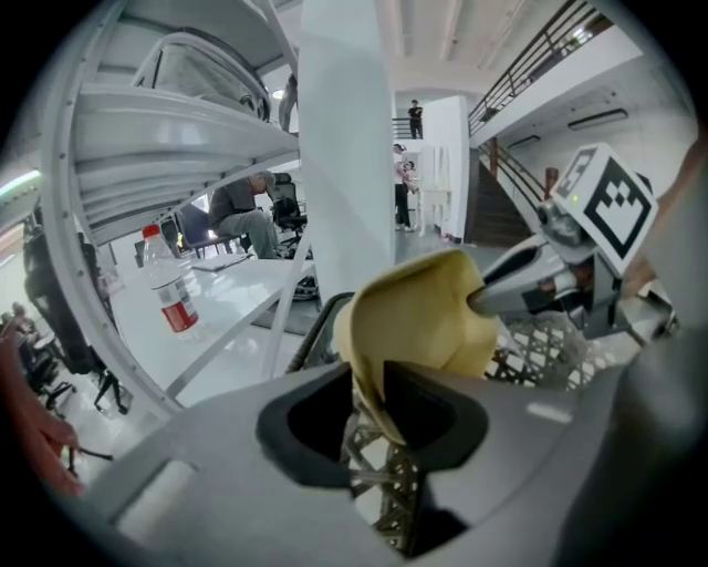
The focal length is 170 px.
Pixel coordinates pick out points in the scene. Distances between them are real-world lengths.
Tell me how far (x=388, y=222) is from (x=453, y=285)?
235 mm

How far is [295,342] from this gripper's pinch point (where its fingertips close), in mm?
730

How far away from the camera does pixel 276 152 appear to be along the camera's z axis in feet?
1.37

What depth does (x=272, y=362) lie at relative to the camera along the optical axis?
33.6 cm

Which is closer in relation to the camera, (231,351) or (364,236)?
(364,236)

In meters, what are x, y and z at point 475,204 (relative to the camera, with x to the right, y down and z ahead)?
(1.583, -1.059, 1.907)

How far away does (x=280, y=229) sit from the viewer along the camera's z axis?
6.931ft

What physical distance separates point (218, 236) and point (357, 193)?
1.32 meters

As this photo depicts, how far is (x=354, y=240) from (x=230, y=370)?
751 millimetres

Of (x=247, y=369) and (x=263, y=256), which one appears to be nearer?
(x=247, y=369)

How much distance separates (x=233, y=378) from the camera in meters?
0.54

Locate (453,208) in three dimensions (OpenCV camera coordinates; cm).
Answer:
(132.1, -103.0, 208.0)

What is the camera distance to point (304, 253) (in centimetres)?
45.9

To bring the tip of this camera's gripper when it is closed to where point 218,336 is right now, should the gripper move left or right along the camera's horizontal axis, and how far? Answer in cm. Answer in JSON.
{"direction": "left", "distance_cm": 26.9}

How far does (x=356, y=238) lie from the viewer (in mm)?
382

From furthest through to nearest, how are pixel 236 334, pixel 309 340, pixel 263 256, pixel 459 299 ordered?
1. pixel 263 256
2. pixel 236 334
3. pixel 309 340
4. pixel 459 299

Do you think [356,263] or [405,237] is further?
[405,237]

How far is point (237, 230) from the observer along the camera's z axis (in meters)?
1.03

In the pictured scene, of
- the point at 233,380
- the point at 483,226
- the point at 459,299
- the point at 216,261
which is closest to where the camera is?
the point at 459,299

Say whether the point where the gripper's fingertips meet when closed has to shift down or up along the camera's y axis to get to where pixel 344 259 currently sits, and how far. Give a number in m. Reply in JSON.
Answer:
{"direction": "up", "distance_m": 0.108}

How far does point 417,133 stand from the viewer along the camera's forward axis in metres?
3.12

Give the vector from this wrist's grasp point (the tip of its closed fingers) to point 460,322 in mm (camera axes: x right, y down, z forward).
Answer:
(102, -9, 53)

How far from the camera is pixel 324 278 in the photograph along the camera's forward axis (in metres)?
0.45

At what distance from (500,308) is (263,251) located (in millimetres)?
1365

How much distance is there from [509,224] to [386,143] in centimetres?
287.8

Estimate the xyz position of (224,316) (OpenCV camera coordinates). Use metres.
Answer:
(-0.295, 0.076, 0.304)

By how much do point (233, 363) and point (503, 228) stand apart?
324.0 cm
